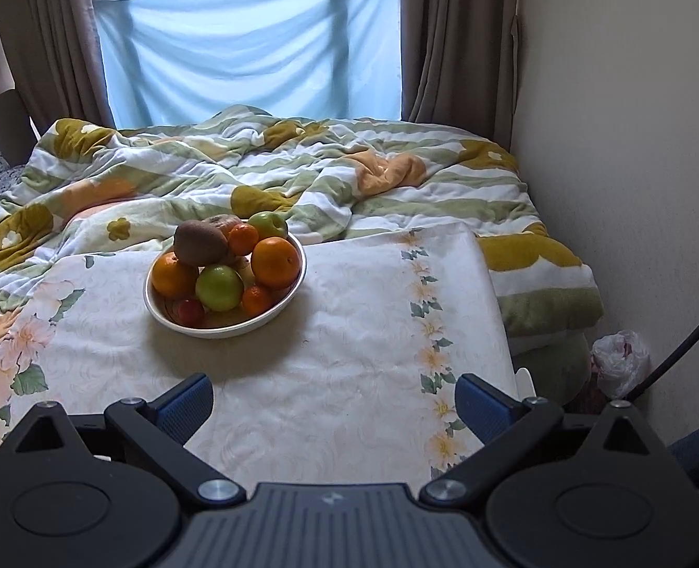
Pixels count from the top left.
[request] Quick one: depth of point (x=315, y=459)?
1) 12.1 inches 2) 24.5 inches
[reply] 1) 12.1 inches
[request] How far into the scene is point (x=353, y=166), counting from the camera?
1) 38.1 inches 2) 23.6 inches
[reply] 1) 38.1 inches
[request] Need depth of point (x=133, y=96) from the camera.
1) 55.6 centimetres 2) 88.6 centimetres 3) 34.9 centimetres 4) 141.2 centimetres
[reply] 4) 141.2 centimetres
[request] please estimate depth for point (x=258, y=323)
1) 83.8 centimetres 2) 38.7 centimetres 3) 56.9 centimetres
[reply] 2) 38.7 centimetres
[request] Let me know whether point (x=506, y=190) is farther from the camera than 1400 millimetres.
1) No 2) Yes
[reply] 1) No
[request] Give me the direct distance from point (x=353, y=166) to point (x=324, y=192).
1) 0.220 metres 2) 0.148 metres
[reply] 2) 0.148 metres
